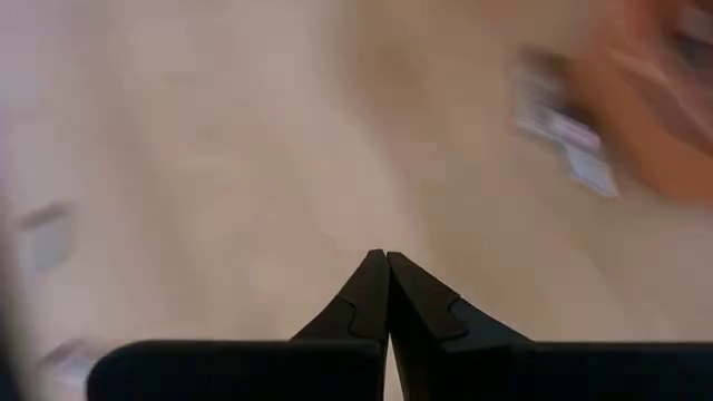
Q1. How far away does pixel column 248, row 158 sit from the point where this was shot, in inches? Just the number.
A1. 9.5

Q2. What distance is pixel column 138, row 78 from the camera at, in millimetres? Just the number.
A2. 268

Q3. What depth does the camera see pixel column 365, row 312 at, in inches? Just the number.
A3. 2.6

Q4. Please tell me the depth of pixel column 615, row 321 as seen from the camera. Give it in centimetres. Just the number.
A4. 18.9

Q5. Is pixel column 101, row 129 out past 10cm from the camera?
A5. Yep

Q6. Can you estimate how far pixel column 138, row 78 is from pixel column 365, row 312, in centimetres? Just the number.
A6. 28.5

